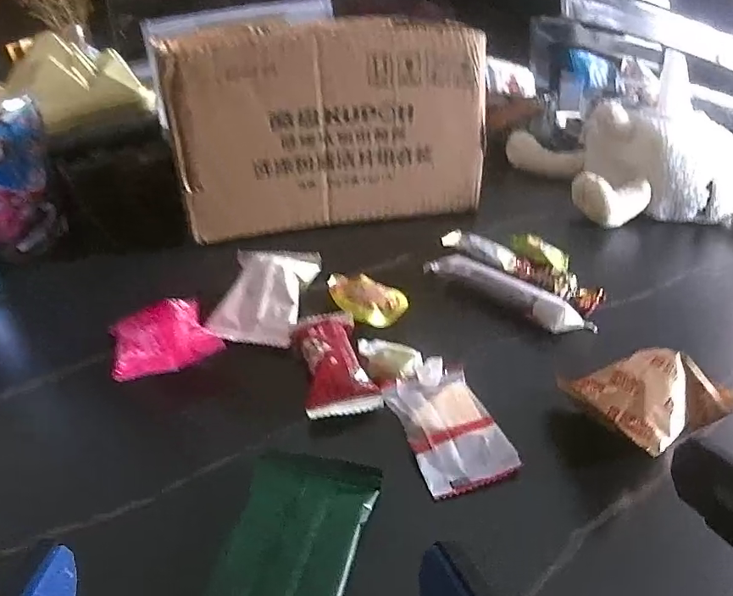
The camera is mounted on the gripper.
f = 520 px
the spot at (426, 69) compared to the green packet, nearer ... The green packet
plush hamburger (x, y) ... Not visible
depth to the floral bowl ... Floral bowl not visible
